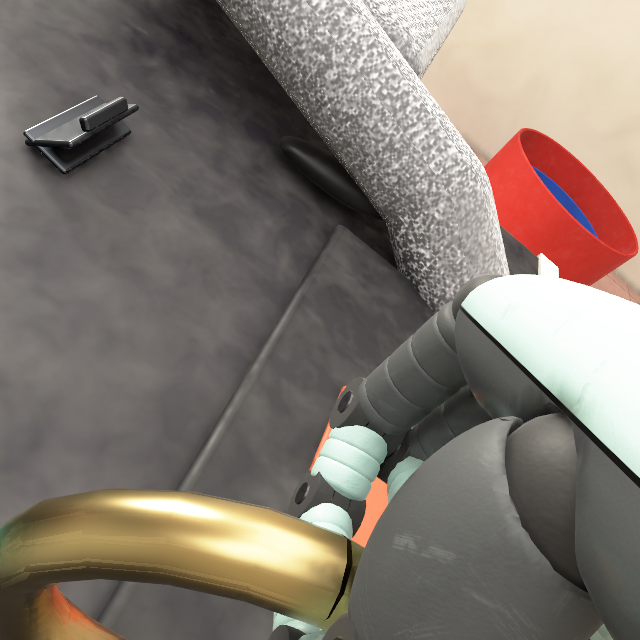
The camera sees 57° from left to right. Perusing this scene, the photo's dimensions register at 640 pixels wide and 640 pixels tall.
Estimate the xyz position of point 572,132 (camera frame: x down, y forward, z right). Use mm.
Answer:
(-1027, 3250, 1382)

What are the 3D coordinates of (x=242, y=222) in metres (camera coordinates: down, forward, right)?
(-0.094, 0.571, -0.075)

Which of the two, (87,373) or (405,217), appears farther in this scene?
(405,217)

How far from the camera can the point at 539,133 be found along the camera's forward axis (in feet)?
9.292

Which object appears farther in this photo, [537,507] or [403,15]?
[403,15]

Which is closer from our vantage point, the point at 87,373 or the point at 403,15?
the point at 87,373

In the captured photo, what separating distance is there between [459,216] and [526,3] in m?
2.924

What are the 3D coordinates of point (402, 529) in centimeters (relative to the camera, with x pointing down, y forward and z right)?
(2.8, 8.0, 1.1)

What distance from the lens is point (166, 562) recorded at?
0.110 m

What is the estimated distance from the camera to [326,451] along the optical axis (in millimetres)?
149

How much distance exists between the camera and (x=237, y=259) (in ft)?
1.760

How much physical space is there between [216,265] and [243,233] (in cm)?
6.0

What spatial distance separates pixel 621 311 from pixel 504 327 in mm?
18

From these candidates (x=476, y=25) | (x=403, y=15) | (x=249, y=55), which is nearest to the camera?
(x=403, y=15)

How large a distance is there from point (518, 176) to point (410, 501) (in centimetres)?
261.5

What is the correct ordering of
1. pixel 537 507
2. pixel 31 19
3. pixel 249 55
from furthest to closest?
1. pixel 249 55
2. pixel 31 19
3. pixel 537 507

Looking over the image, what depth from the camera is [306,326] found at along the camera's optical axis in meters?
0.511

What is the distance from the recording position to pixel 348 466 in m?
0.145

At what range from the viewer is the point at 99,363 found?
39.8 centimetres

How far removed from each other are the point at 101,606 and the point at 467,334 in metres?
0.295

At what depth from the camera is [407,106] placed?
59.5 cm

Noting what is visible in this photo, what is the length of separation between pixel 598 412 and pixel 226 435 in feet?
1.157

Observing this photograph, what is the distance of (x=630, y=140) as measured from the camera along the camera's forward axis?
3.187 meters
